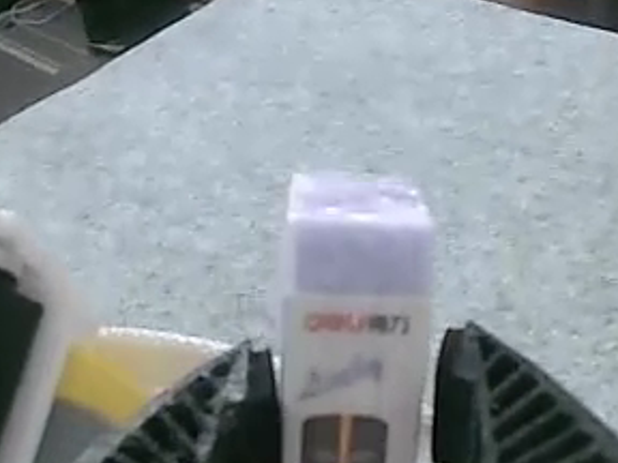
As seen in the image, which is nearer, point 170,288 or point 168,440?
point 168,440

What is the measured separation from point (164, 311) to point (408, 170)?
5.74 inches

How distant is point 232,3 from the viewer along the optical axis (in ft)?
2.311

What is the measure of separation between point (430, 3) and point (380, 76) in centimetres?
8.9

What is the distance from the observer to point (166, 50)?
2.202ft

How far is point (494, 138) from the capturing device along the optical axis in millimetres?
512

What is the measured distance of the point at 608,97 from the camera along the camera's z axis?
0.517 meters

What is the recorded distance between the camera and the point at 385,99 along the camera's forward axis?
0.566m

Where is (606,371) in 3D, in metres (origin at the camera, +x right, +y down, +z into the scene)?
(0.118, 0.056, 0.379)

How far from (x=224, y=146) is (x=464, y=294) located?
196 mm

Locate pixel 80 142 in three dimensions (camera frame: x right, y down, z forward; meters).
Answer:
(-0.139, -0.054, 0.604)

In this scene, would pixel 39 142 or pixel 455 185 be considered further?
pixel 39 142

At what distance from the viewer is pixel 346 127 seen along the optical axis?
55.1cm

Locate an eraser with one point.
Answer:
(359, 262)

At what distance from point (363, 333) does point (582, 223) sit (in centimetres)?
34.2

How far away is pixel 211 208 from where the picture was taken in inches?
20.55

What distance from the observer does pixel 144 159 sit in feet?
1.878
